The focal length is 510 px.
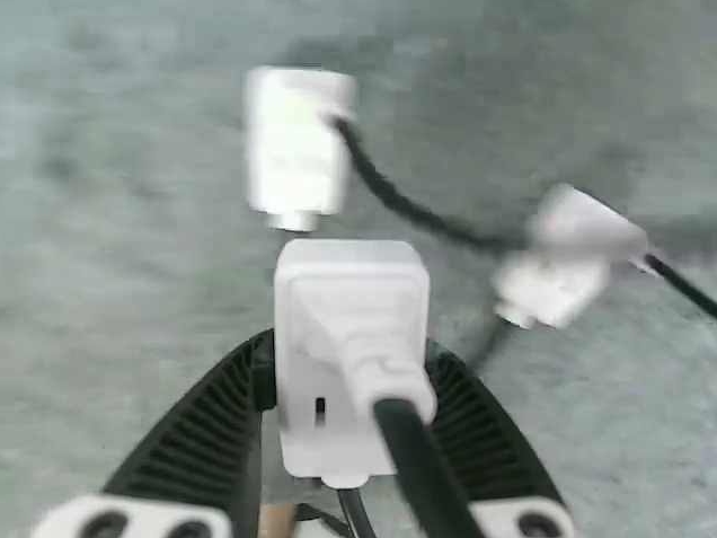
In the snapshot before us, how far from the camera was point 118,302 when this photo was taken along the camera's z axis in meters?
0.219

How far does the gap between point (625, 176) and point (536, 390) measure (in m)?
0.100

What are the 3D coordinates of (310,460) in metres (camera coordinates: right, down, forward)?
(-0.011, 0.044, 0.117)

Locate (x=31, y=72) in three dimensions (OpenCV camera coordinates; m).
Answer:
(-0.121, -0.073, 0.191)

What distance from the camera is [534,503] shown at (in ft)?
0.249

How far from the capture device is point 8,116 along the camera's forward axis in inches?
7.70

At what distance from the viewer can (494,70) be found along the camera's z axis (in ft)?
0.615

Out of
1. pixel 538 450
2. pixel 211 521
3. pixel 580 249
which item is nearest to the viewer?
pixel 211 521

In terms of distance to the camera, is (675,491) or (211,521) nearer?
(211,521)

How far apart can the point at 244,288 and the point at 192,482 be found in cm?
13.9

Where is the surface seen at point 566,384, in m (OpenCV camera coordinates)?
(0.094, 0.052, 0.229)

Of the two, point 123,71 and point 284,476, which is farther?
point 284,476

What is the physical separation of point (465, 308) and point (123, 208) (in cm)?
14.6

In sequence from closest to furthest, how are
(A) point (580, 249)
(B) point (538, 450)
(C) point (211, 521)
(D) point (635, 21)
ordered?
(C) point (211, 521) < (D) point (635, 21) < (A) point (580, 249) < (B) point (538, 450)

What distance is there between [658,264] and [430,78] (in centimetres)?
12.2

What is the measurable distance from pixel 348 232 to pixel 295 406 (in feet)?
0.348

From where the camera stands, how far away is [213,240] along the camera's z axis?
20.9 centimetres

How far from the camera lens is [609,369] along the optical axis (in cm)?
22.6

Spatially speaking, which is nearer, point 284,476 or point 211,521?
point 211,521

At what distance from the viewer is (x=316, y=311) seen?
10.4 cm

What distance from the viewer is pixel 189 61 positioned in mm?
188

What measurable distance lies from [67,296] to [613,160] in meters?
0.230

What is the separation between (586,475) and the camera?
24.5 centimetres
